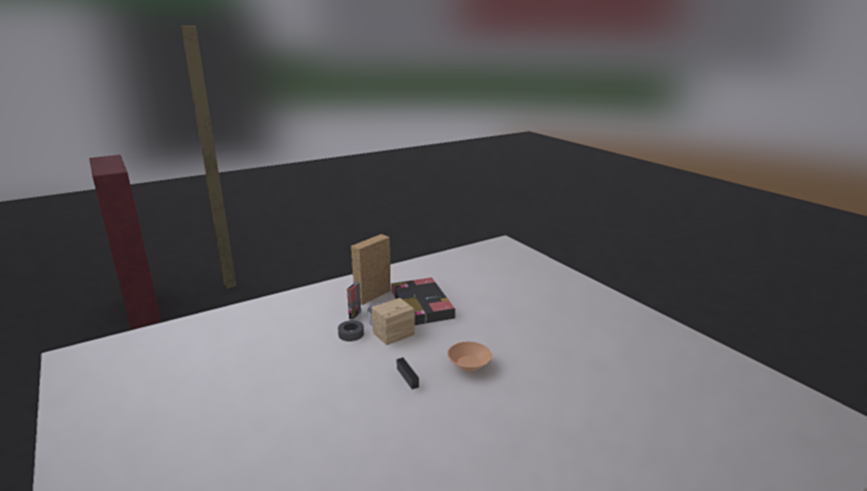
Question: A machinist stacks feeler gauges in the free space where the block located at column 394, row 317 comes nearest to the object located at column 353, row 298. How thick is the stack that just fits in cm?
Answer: Around 7.5 cm

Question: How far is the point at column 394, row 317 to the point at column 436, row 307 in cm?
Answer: Around 14.1 cm

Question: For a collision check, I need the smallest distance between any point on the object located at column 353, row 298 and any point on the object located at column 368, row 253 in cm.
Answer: Around 3.0 cm

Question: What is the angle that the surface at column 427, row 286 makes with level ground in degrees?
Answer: Around 0 deg

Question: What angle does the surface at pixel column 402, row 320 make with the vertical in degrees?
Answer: Around 0 deg

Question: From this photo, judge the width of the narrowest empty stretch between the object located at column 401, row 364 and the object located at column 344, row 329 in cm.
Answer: Around 13.5 cm

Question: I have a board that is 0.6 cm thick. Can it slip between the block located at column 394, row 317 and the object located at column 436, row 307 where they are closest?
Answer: Yes

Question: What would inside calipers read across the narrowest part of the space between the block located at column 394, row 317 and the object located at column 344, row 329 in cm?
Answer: Around 1.9 cm

